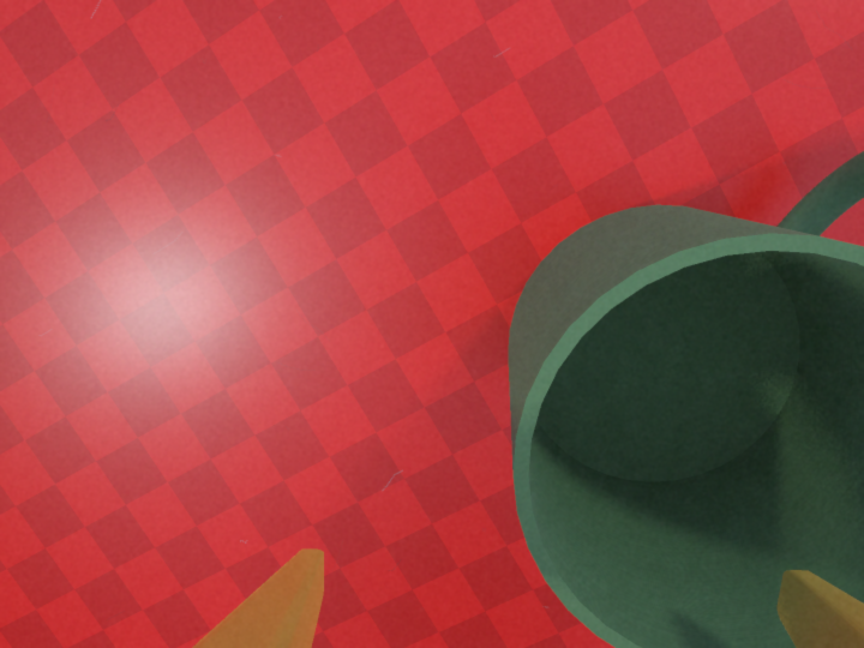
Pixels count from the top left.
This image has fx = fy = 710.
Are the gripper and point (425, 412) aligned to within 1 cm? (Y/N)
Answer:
N.
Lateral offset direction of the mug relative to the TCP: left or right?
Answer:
right
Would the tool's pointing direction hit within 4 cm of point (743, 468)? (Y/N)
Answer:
N.
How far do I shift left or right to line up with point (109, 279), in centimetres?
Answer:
13.1 to the left
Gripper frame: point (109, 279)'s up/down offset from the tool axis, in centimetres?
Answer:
3.6 up
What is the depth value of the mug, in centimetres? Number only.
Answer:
22.3
